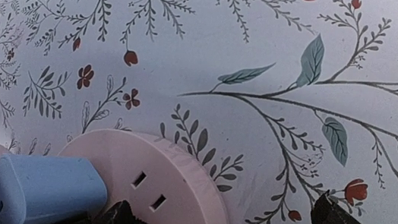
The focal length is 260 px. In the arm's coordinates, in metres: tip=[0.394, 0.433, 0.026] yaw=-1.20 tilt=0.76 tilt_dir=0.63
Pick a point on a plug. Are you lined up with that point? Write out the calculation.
Plug: at (45, 196)
Where the gripper would land if lowered straight down: (235, 206)
Gap right in the image ≈ -0.051 m
Gap up in the image ≈ 0.008 m
Image right, in the arm's axes = (cos(yaw), sin(yaw)) = (cos(-1.20), sin(-1.20)) = (0.362, -0.932)
Image up, in the arm's axes = (-sin(yaw), cos(yaw)) = (0.932, 0.362)
Move = gap right × image right + gap up × image up = -0.051 × (0.362, -0.932) + 0.008 × (0.932, 0.362) = (-0.011, 0.050) m
Target = tip + move = (0.394, 0.433) + (-0.011, 0.050) = (0.383, 0.483) m
Length of the move = √((-0.011)² + 0.050²) = 0.051 m
Lined up (within 0.02 m)? 0.051 ≥ 0.02, so no
